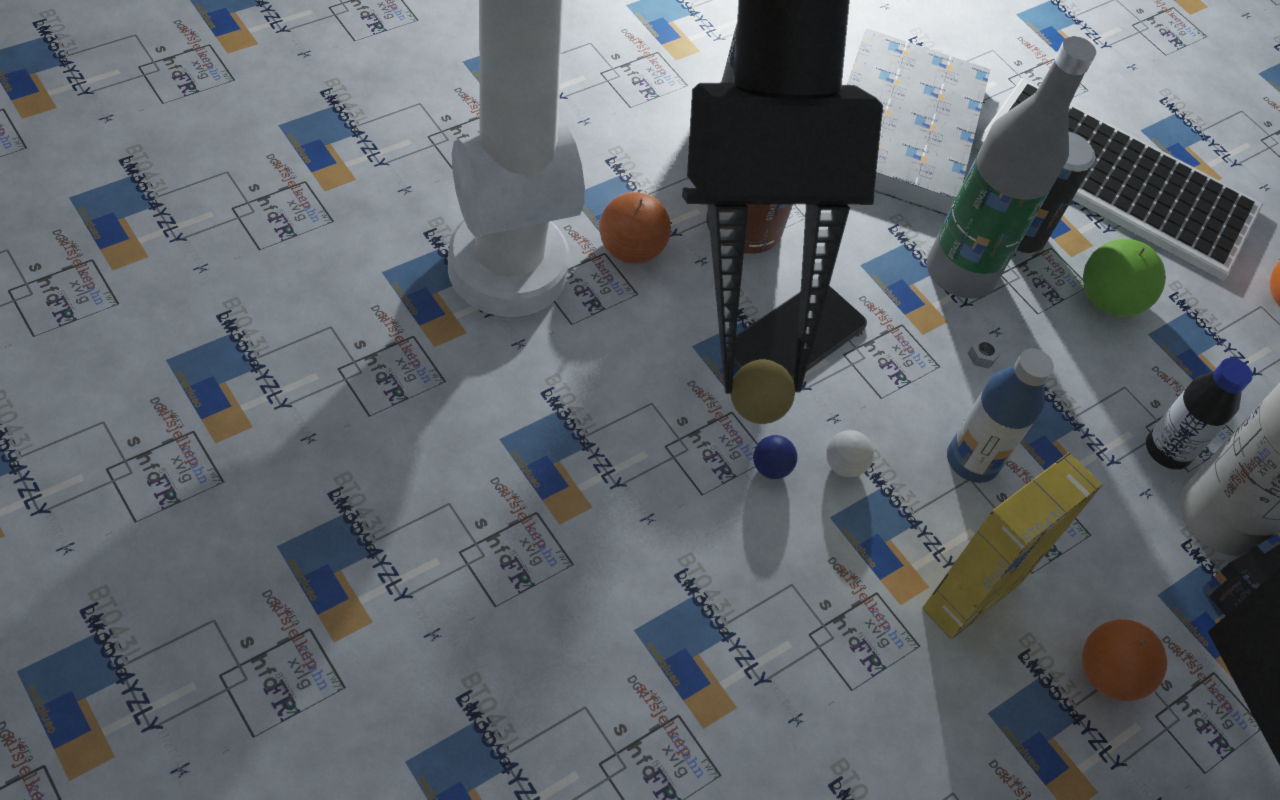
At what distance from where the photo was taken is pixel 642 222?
4.392ft

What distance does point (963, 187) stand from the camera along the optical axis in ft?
4.44

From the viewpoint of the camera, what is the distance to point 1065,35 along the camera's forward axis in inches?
66.47

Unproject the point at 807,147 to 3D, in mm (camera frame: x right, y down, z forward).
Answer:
(94, -141, 781)

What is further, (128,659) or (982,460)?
(982,460)

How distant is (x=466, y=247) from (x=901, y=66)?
0.57 meters

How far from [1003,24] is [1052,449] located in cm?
60.8

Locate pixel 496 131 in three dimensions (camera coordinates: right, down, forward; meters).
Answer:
(-0.121, -0.226, 1.178)

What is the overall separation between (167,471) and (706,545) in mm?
464

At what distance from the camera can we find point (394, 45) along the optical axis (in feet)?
4.95

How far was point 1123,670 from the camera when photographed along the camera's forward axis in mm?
1152

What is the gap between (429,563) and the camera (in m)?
1.17

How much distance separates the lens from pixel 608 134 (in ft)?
4.86

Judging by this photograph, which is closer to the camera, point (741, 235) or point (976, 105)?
point (741, 235)

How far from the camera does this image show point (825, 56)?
0.76m

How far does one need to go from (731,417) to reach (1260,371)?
56.6cm

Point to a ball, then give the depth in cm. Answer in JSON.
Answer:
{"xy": [762, 391], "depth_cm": 84.4}

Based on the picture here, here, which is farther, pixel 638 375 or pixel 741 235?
pixel 638 375
